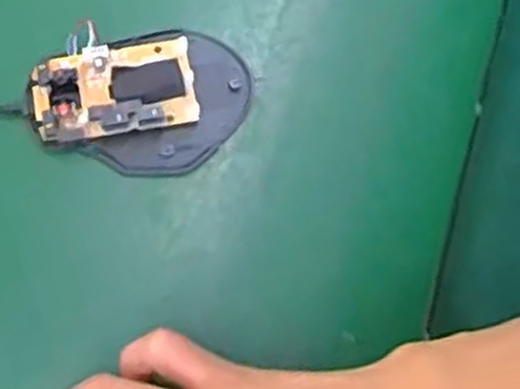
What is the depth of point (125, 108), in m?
0.40
